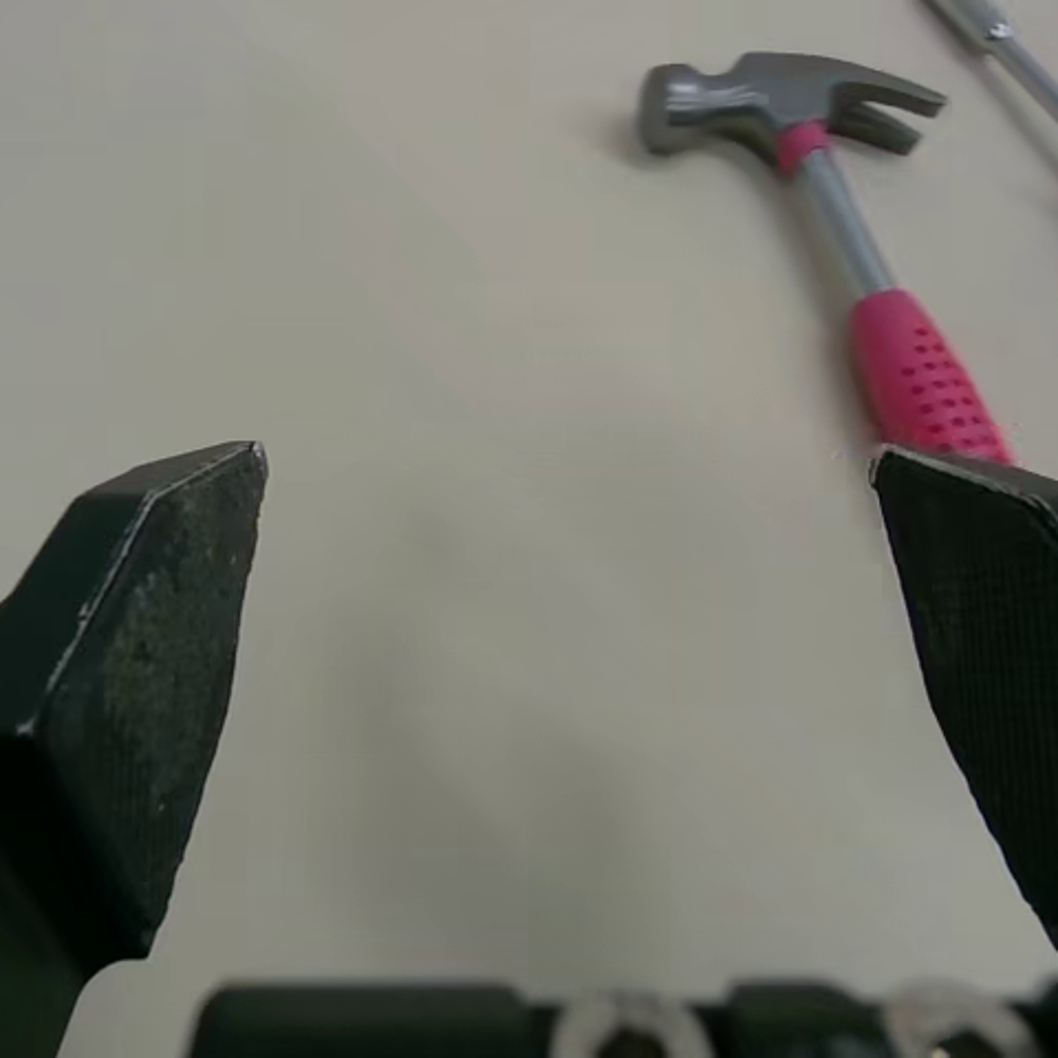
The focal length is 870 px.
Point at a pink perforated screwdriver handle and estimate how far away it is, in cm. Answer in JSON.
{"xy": [922, 397], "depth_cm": 17.0}
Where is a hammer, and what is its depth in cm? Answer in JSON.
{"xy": [776, 104], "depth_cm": 22.1}
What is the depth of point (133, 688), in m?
0.06
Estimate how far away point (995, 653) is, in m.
0.07
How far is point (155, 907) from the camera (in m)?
0.07
